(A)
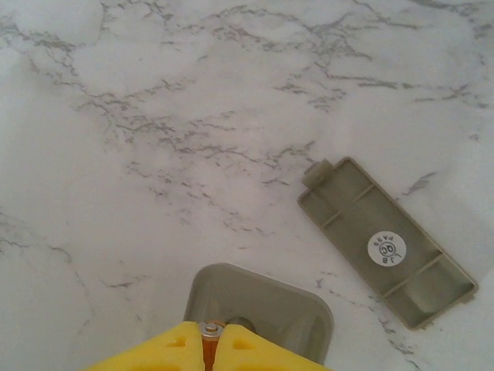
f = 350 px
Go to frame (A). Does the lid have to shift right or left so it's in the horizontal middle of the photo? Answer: Left.
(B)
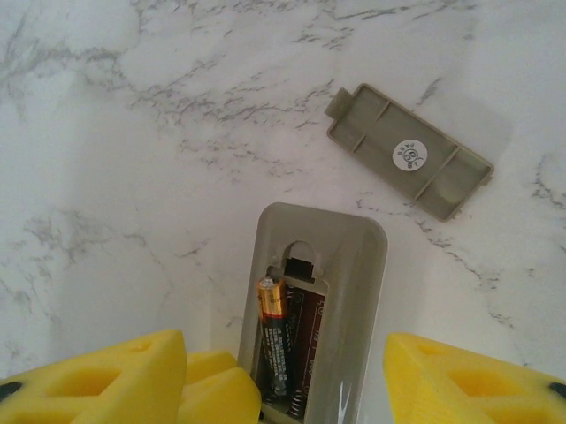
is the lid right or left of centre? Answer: Right.
